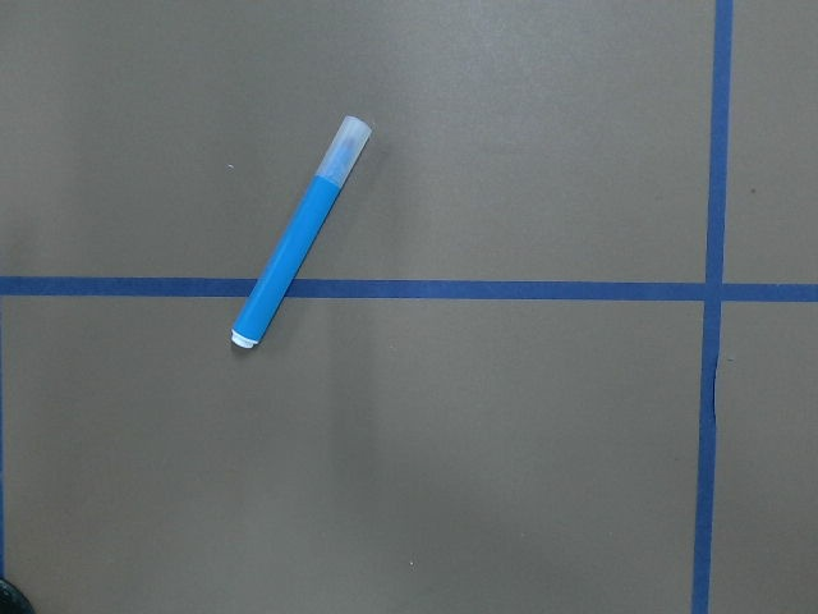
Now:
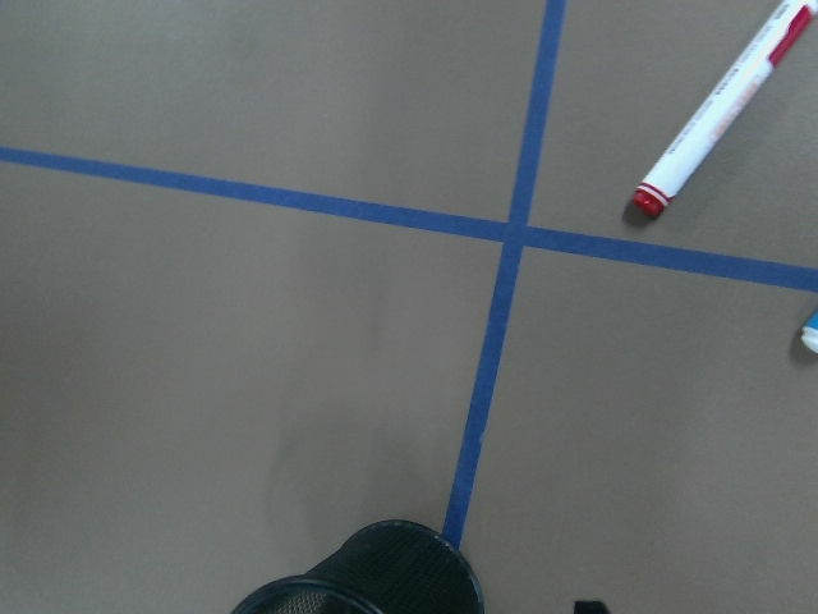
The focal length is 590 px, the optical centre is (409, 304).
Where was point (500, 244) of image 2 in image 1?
out of view
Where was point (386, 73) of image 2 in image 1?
out of view
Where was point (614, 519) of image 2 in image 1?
[129, 513]
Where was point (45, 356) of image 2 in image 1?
out of view
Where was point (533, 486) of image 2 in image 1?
[57, 505]
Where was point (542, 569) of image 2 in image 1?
[81, 570]
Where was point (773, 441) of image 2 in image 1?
[233, 420]
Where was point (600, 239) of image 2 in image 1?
[66, 280]
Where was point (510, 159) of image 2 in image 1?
out of view
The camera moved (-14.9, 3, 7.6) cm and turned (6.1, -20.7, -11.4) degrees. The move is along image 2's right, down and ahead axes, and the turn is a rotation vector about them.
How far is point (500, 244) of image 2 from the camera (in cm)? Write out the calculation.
In image 1: out of view, so can't triangulate
Depth by eye ≈ 29.7 cm
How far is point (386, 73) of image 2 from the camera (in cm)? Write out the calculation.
In image 1: out of view, so can't triangulate
Depth by eye ≈ 32.4 cm
